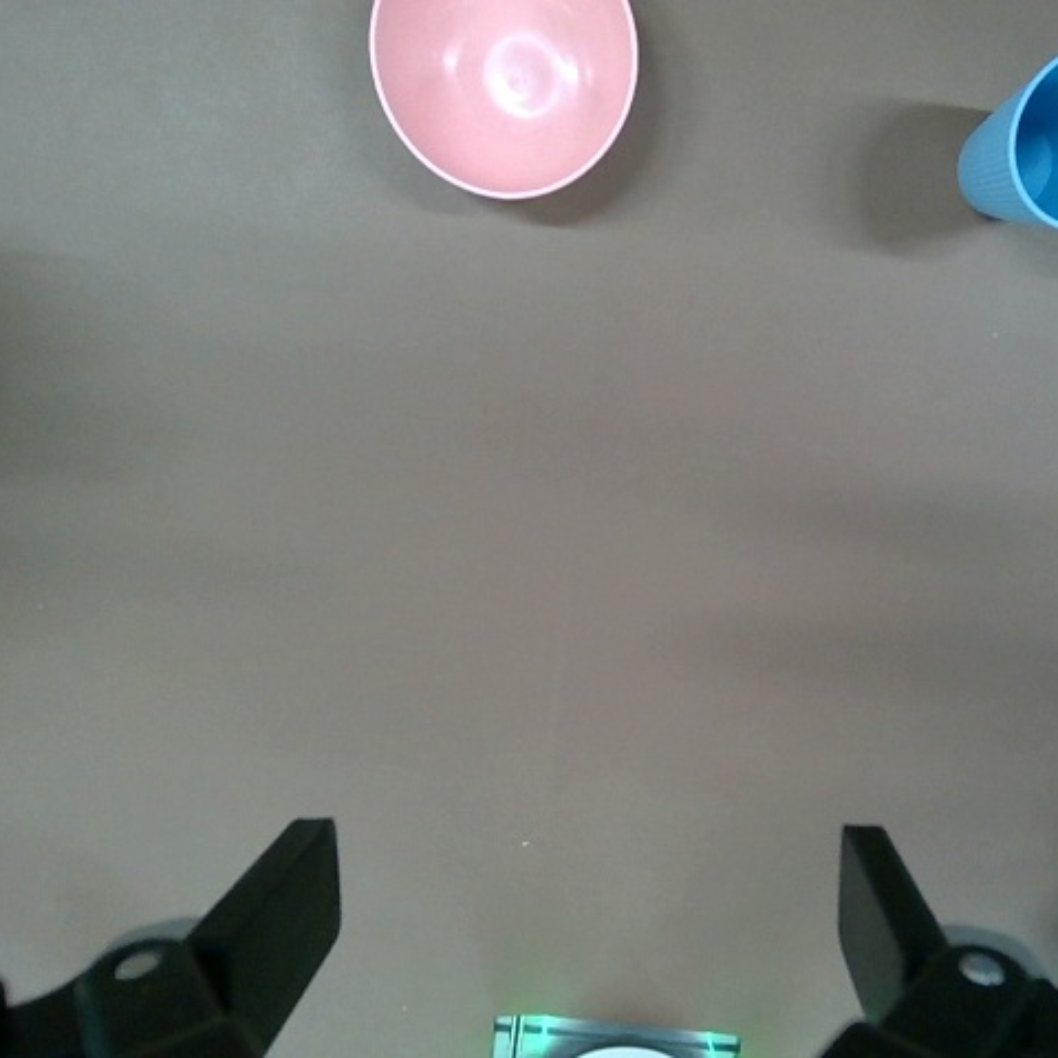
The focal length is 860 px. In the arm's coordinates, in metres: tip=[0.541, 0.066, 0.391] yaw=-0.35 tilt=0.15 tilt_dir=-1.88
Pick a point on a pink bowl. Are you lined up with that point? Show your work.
Pink bowl: pixel (508, 93)
Where the gripper would land: (625, 467)
Offset right in the image ≈ -0.061 m
Offset up in the image ≈ 0.214 m
Image right, in the arm's axes = (cos(yaw), sin(yaw)) = (cos(-0.35), sin(-0.35)) = (0.939, -0.343)
Image up, in the arm's axes = (-sin(yaw), cos(yaw)) = (0.343, 0.939)
Move = offset right × image right + offset up × image up = -0.061 × (0.939, -0.343) + 0.214 × (0.343, 0.939) = (0.016, 0.222) m
New position = tip + move = (0.541, 0.066) + (0.016, 0.222) = (0.557, 0.288) m
Length of the move = √(0.016² + 0.222²) = 0.223 m
Lined up (within 0.02 m)? 0.223 ≥ 0.02, so no
